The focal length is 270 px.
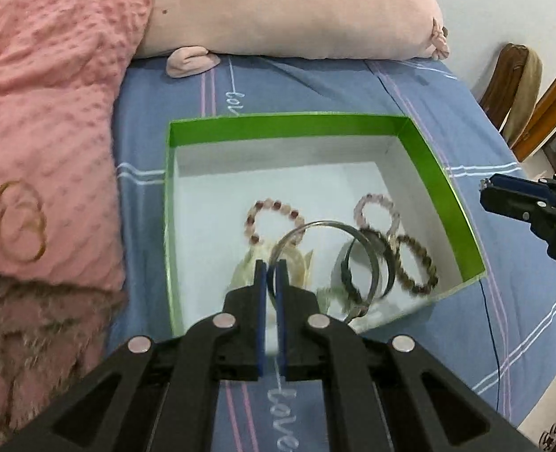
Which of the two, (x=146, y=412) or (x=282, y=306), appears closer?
(x=146, y=412)

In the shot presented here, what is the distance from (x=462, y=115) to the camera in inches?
17.50

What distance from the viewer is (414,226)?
0.294 meters

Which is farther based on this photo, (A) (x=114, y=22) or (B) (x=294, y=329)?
(A) (x=114, y=22)

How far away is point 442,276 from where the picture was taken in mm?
260

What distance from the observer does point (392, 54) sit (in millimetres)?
421

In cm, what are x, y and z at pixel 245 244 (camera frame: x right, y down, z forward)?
(-3.1, 1.7, 25.9)

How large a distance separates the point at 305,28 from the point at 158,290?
405 mm

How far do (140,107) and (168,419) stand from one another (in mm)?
364

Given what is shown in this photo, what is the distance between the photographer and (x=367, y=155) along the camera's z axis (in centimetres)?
32.5

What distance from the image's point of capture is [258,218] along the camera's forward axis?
0.272 meters

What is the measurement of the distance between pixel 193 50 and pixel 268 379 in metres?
0.416

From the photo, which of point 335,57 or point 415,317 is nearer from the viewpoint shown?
point 415,317

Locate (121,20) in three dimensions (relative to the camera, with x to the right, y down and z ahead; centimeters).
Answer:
(-20.2, -26.0, 23.2)

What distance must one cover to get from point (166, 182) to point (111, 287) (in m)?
0.107

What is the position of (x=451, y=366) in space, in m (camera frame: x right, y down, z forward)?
(0.198, 0.167, 0.236)

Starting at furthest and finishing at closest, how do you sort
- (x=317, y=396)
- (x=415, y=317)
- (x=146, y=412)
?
1. (x=415, y=317)
2. (x=317, y=396)
3. (x=146, y=412)

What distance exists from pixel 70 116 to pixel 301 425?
0.361m

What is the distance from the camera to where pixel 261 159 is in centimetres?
29.1

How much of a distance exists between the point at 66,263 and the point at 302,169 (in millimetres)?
255

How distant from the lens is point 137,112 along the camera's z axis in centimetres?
30.0

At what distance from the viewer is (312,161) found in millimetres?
311

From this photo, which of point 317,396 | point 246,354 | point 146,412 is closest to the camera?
point 146,412
